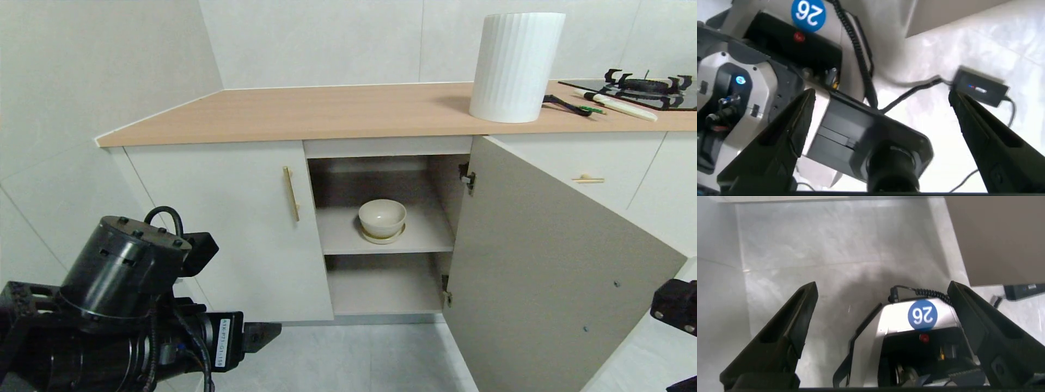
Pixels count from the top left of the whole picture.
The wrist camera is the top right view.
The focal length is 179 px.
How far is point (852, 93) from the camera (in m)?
0.549
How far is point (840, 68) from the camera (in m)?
0.527
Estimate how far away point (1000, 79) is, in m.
0.740
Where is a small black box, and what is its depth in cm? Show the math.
Position in the image: (980, 86)
Endpoints: (953, 77), (1006, 97)
Size in the image = √((1006 - 953)² + (97 - 77)²) = 57 px
Real size ≈ 22.0 cm
Distance from the camera = focal length · real size / size in the image = 179 · 22.0 / 57 = 69.1 cm
